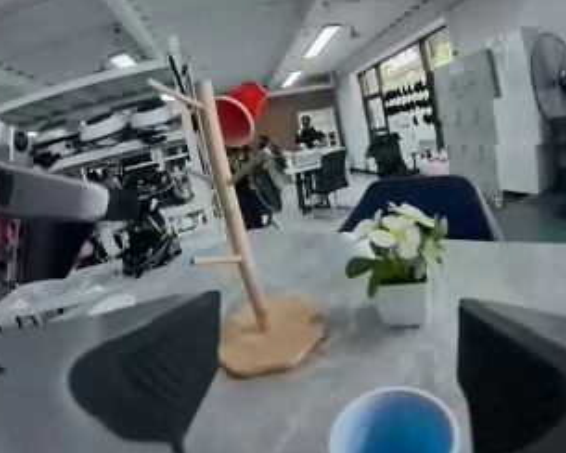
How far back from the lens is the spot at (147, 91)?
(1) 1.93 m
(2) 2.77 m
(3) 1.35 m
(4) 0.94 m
1
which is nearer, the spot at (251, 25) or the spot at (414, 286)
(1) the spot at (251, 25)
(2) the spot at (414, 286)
2
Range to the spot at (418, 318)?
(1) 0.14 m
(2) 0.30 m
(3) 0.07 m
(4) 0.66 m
2
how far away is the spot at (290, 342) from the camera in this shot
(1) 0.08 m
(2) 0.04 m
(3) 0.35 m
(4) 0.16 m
3
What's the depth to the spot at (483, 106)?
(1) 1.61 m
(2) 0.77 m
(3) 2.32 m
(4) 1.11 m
3
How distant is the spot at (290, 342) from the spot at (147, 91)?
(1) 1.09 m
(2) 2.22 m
2
